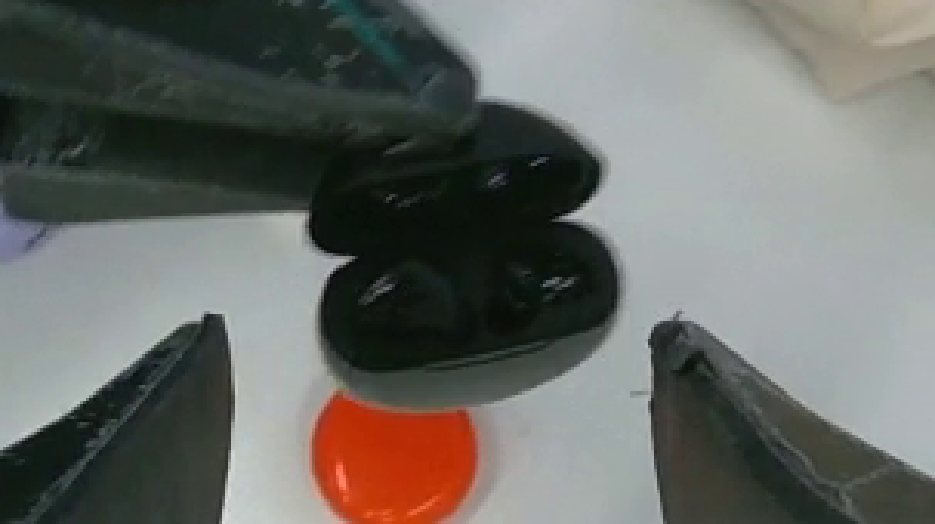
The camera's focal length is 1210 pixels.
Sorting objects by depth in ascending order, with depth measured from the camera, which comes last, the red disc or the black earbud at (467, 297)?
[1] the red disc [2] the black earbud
[1] the red disc
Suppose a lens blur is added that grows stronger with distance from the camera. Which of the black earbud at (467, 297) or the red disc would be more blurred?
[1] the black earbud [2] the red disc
[2] the red disc
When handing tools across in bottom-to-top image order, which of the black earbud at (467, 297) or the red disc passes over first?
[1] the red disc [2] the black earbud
[1] the red disc
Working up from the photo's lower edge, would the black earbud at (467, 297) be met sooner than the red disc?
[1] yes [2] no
[2] no
